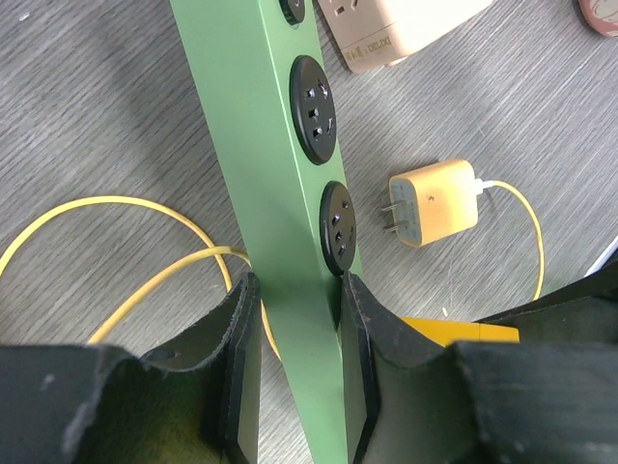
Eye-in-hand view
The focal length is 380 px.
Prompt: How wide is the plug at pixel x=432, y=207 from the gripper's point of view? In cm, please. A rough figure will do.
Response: My estimate is 4 centimeters.

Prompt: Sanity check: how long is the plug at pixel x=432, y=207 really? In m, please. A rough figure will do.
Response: 0.06 meters end to end.

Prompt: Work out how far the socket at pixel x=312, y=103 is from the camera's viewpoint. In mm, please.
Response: Estimated at 124 millimeters.

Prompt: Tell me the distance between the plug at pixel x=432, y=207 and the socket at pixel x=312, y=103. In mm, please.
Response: My estimate is 114 millimeters.

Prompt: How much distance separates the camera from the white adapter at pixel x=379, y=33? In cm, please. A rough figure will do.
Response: Roughly 16 centimeters.

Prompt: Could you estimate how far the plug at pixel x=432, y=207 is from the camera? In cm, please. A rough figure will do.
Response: It's 21 centimeters away.

